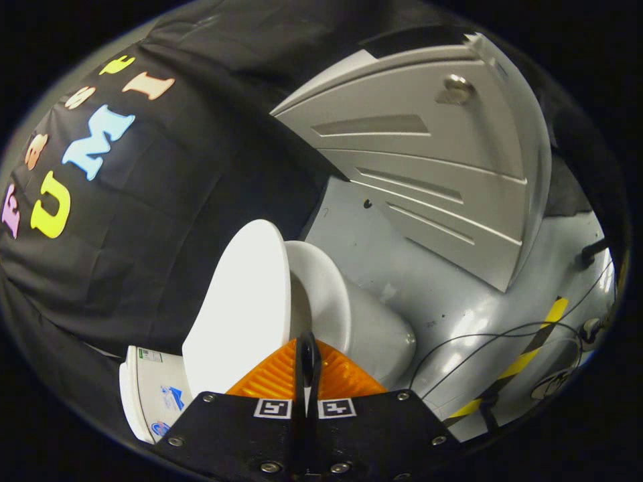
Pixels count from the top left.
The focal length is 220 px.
1. Does pixel 353,404 or the grey floor near 445,294 sit farther from the camera?
a) pixel 353,404
b) the grey floor near 445,294
b)
2. Looking at this photo, would you say pixel 478,310 is nearer to the camera than pixel 286,409?
a) No
b) Yes
a)
3. Compared with pixel 450,361, is pixel 135,314 farther from the camera?
a) Yes
b) No
a)
4. Let me know the depth of pixel 454,357.
a) 186 centimeters
b) 40 centimeters
c) 86 centimeters
b)
5. Distance of pixel 394,301 from the lens?
a) 60 centimeters
b) 104 centimeters
c) 35 centimeters
a)
